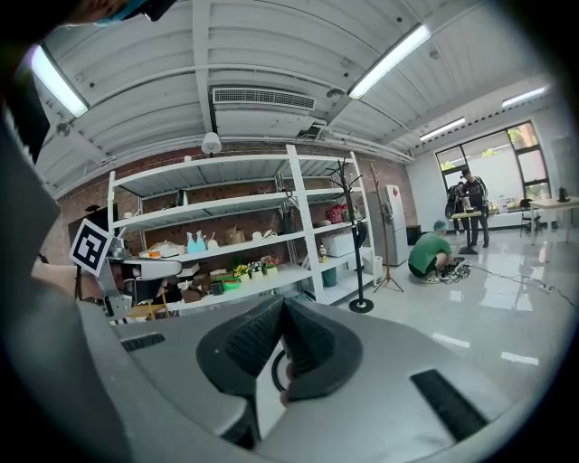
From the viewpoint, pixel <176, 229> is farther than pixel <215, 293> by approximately 0.41 meters.
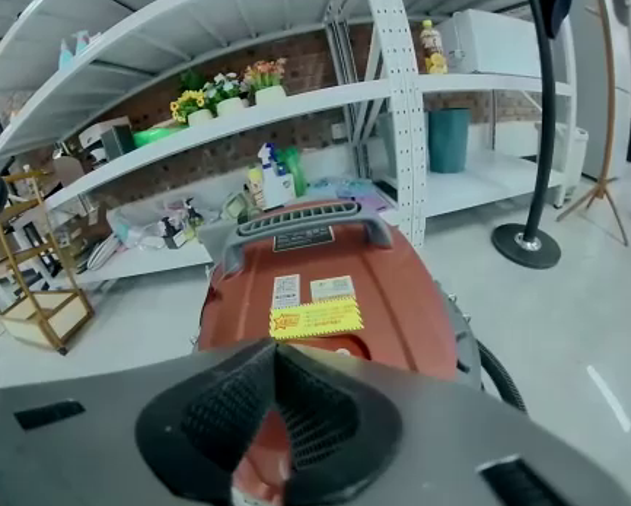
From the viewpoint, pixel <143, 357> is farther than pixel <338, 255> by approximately 0.42 meters.
